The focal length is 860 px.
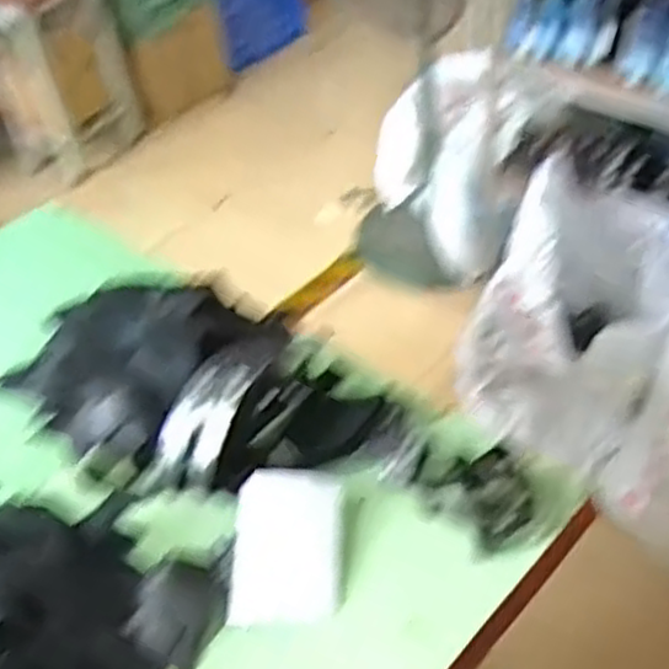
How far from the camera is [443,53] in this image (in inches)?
88.24

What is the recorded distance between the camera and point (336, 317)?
2.305 meters

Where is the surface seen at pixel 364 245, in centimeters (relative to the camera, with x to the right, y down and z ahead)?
(8.9, -24.9, 247.8)

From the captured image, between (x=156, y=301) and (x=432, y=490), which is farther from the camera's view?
(x=156, y=301)

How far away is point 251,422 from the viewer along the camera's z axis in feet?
3.433

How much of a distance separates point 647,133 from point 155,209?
1.554 m

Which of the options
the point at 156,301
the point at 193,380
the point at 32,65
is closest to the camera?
the point at 193,380

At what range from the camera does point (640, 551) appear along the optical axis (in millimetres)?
1574

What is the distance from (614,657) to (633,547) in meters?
0.210

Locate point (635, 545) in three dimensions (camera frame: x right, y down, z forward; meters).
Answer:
(0.580, 0.406, 1.585)

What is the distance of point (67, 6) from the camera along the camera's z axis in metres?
2.703

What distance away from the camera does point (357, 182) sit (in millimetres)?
2631

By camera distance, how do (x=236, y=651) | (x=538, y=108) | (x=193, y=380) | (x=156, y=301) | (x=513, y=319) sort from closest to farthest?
1. (x=236, y=651)
2. (x=193, y=380)
3. (x=156, y=301)
4. (x=513, y=319)
5. (x=538, y=108)

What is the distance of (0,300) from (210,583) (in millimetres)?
665

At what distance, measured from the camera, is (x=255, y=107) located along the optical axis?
2.762m

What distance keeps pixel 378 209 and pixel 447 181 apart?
1.131 ft

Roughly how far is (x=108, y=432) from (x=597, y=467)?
1.078 m

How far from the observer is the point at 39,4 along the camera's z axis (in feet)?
8.726

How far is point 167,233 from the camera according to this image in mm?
2855

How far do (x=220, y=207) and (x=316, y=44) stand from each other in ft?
1.879

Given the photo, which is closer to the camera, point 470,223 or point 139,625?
point 139,625

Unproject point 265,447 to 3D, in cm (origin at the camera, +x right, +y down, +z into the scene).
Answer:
(-8.4, 13.9, 106.2)
